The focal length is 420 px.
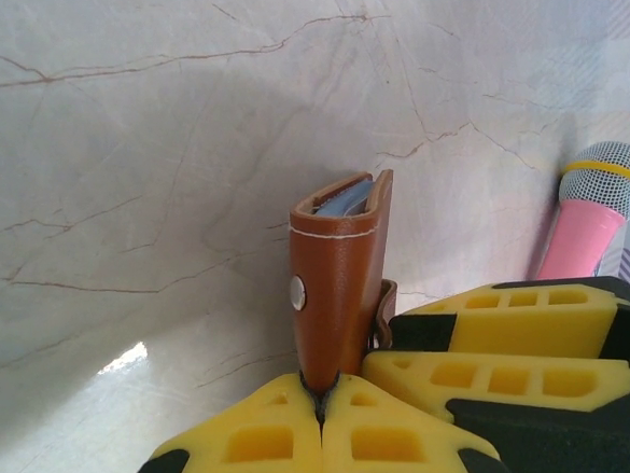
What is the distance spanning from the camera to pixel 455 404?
0.280ft

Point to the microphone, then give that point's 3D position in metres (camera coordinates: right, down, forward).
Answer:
(589, 216), at (0.174, -0.013, 0.264)

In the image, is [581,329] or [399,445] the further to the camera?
[581,329]

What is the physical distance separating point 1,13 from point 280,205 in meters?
0.075

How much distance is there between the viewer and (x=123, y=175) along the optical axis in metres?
0.095

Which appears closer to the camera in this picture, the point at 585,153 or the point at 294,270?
the point at 294,270

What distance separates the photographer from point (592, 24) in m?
0.286

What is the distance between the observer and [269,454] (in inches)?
2.75

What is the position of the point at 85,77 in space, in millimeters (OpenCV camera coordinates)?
(-47, -32, 86)

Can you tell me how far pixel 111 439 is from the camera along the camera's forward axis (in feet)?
0.337

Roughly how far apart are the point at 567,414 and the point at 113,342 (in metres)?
0.097

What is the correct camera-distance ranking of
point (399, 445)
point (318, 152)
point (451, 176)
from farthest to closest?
point (451, 176)
point (318, 152)
point (399, 445)

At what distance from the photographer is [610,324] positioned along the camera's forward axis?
108mm

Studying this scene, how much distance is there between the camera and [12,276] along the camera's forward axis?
0.083m

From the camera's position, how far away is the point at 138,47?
0.092m

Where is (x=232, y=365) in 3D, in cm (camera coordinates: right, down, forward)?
(-2.5, 3.8, 12.5)

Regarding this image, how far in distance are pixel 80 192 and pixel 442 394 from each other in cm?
8.8

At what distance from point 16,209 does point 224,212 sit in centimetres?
4.7
